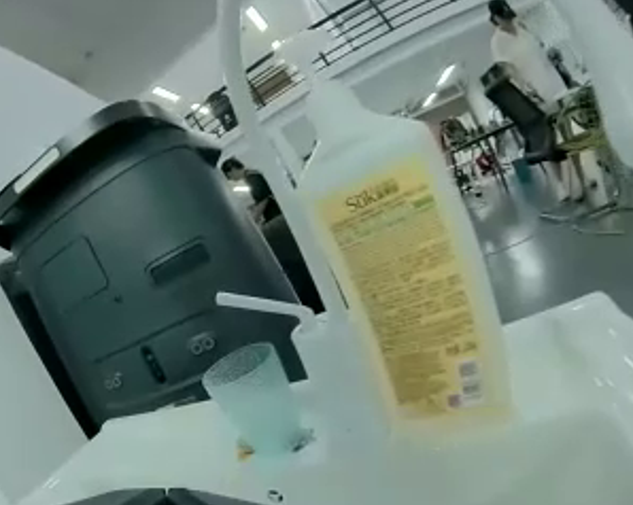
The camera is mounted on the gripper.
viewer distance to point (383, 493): 9 in
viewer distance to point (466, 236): 8 in
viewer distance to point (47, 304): 21 in
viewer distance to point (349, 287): 9 in
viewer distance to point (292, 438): 11 in
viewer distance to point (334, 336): 10 in
